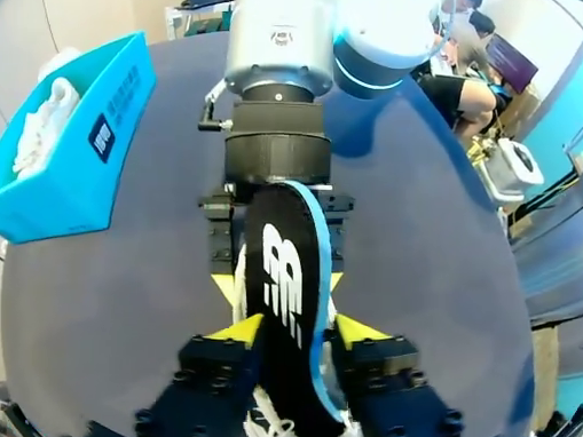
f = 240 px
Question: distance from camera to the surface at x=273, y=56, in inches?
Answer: 5.8

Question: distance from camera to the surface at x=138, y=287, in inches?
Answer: 9.3

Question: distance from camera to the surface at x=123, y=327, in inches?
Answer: 8.3

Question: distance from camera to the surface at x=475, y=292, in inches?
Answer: 10.4

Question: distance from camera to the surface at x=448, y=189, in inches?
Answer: 13.6

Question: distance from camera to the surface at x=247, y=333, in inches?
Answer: 3.9

